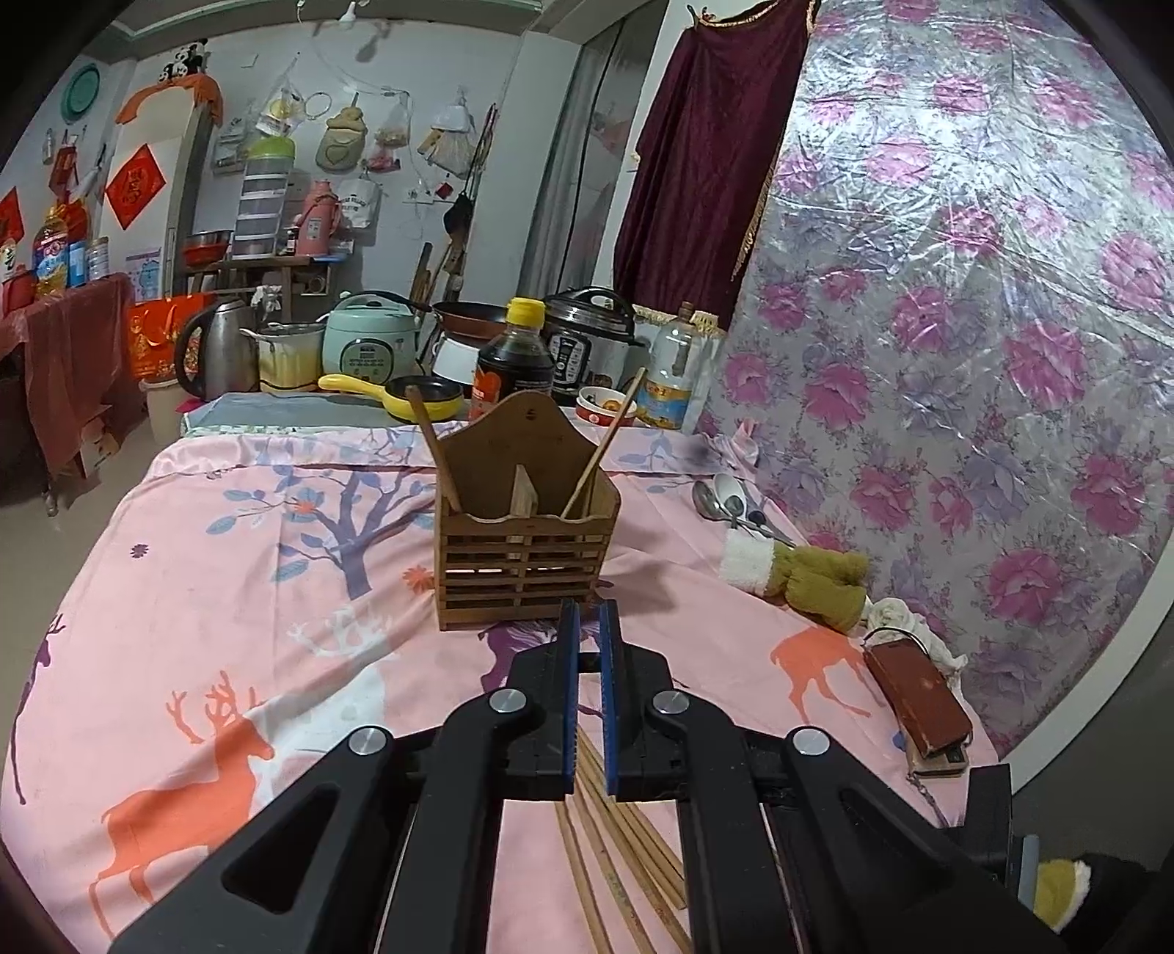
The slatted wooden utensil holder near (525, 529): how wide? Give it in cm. 15.1
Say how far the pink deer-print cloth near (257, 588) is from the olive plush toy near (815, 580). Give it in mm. 586
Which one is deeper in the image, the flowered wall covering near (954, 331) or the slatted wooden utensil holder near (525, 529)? flowered wall covering
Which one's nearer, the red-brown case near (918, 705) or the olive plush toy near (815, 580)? red-brown case
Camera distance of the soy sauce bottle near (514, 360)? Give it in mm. 381
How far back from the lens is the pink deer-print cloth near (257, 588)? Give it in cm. 33.5
